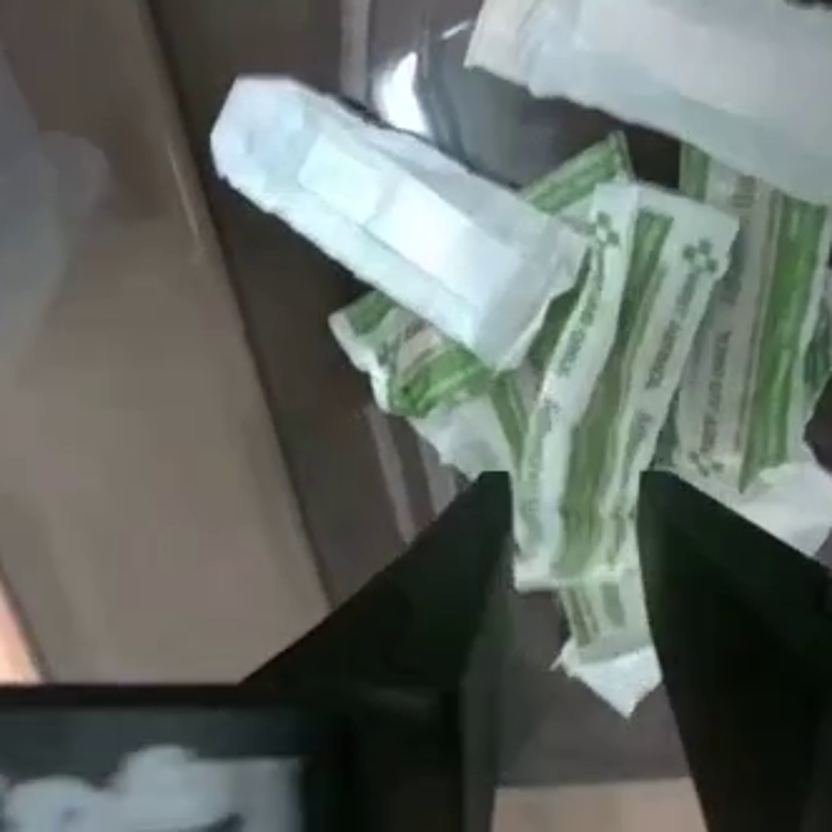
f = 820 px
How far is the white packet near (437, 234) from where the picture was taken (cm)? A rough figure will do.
Approximately 11 cm.
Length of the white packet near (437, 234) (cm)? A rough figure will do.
I'd guess 5 cm.
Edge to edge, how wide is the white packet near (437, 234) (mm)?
About 21 mm across.
